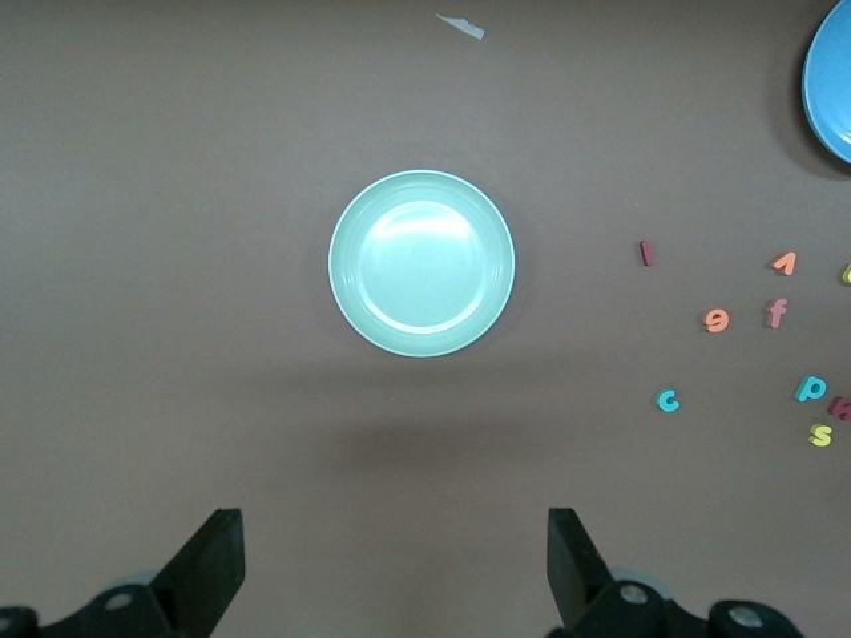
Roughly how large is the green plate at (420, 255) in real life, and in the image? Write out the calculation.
Physical size ≈ 19.8 cm
Edge pixels: (421, 170), (421, 356)
Size in pixels = 356 − 170 = 186 px
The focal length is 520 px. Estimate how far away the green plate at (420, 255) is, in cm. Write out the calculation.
Distance from the camera = focal length × physical size / size in pixels = 520 × 19.8 / 186 = 55.4 cm
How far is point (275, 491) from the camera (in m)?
0.605
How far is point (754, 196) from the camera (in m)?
0.565
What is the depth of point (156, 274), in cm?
57.2
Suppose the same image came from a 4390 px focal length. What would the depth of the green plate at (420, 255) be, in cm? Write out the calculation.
Distance from the camera = focal length × physical size / size in pixels = 4390 × 19.8 / 186 = 467.3 cm
